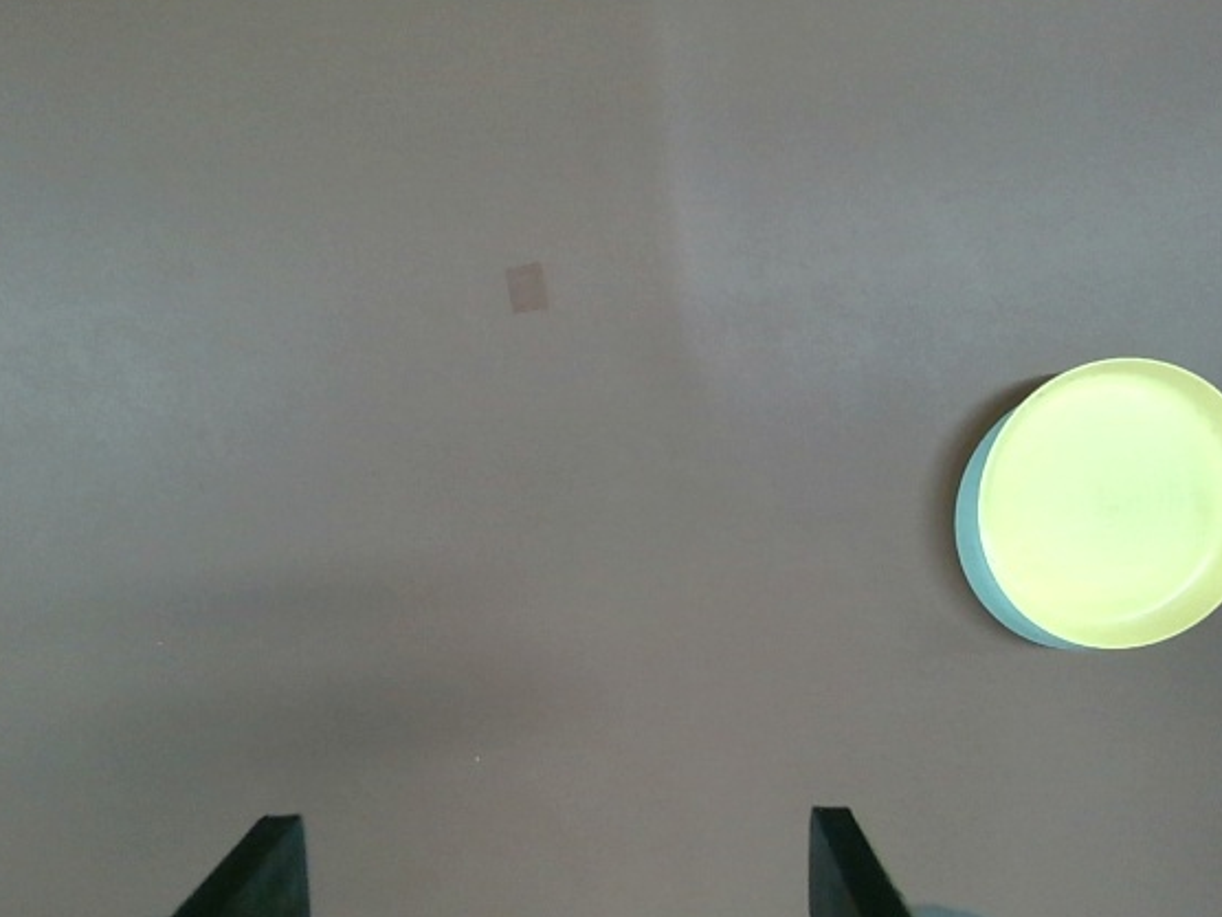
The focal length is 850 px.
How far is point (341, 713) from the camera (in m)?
0.583
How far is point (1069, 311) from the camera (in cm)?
56.0
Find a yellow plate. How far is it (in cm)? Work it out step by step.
Pixel: (1124, 493)
Endpoints: (1022, 404), (1219, 601)
Apparent size = sqrt((1219 - 1022)^2 + (601 - 404)^2) = 279 px
Physical size: about 18.4 cm
Depth = focal length * physical size / apparent size = 850 * 18.4 / 279 = 56.1 cm
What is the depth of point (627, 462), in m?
0.567
